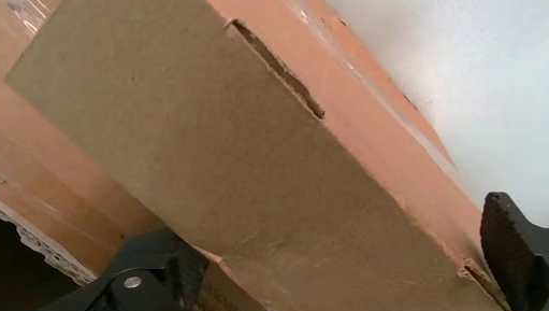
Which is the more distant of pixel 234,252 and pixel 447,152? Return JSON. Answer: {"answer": "pixel 447,152"}
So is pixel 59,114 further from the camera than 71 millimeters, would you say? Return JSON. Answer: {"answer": true}
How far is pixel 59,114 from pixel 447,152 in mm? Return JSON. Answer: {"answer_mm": 272}
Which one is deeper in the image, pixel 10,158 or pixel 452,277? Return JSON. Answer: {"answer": "pixel 10,158"}
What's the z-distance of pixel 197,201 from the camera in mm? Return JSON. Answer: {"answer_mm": 121}
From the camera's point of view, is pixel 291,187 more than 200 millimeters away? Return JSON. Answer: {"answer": false}
